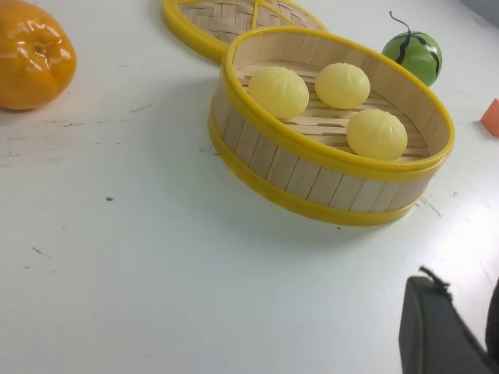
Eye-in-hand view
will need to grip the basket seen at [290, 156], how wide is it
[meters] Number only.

0.194

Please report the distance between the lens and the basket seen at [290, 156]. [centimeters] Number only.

35.4

